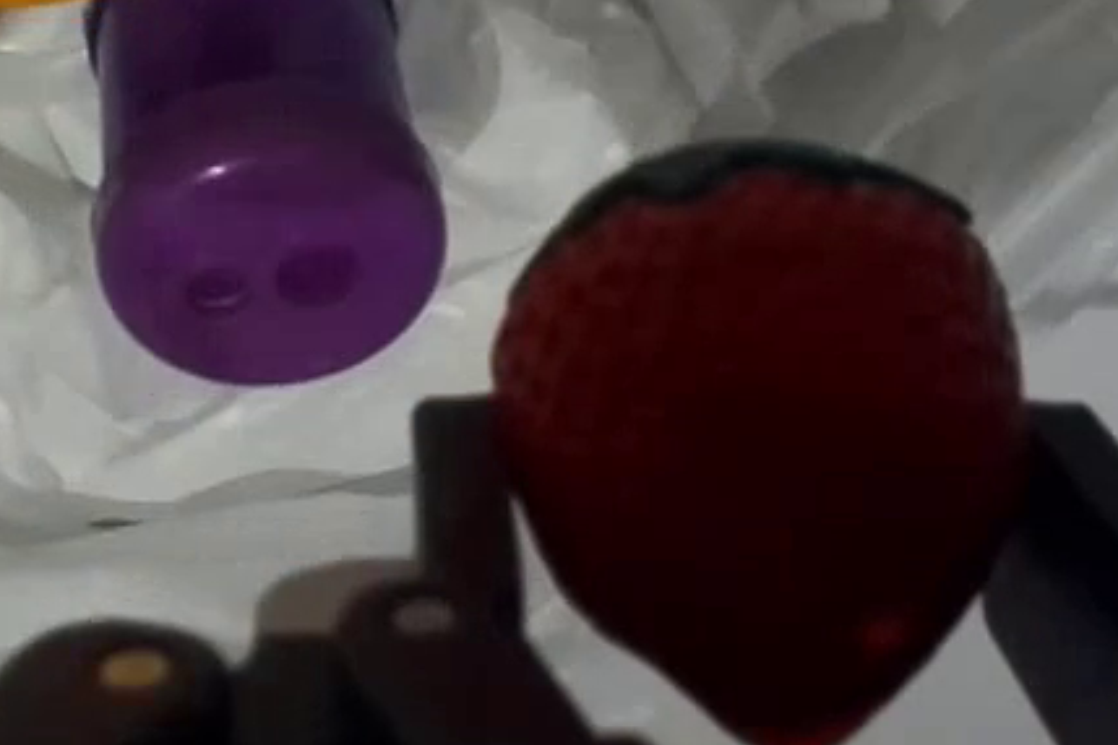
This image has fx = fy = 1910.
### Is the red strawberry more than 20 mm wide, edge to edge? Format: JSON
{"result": true}

